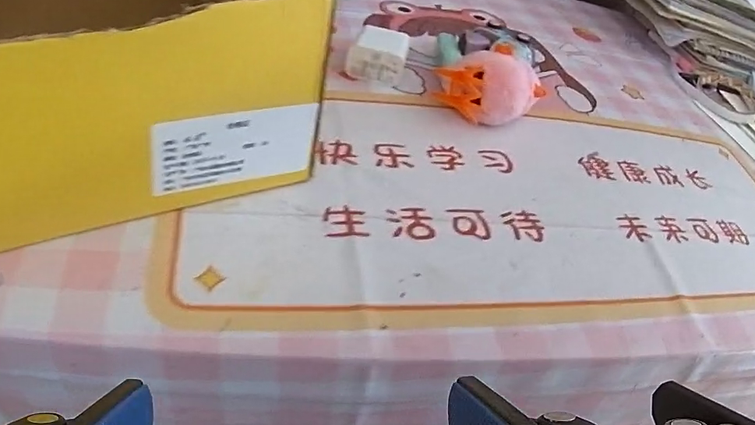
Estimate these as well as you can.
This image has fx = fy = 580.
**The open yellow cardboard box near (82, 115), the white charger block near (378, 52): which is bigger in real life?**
The open yellow cardboard box.

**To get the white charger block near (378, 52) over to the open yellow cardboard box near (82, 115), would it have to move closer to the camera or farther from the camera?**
Closer.

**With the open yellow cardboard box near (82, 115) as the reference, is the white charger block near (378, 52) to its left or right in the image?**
Right.

